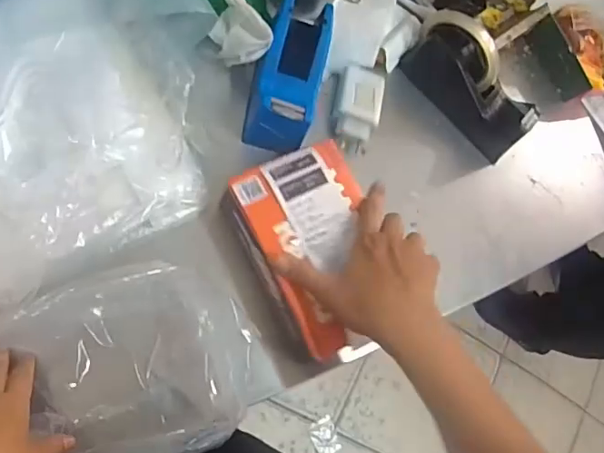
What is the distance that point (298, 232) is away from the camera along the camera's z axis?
481mm

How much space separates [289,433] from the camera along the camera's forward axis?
1.268m

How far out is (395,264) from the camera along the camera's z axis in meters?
0.441

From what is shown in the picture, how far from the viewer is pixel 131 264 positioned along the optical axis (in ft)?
1.495

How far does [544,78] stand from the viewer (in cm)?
69.5

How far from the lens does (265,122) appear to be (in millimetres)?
510

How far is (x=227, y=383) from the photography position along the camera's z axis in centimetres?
43.2

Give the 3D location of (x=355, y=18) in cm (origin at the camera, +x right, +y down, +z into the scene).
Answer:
(7.3, -24.2, 62.0)

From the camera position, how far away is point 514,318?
1.424 metres

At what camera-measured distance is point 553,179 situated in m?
0.651

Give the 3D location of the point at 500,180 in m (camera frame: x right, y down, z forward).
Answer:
(0.237, -0.062, 0.634)

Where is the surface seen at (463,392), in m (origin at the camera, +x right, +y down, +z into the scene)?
(0.113, 0.104, 0.356)
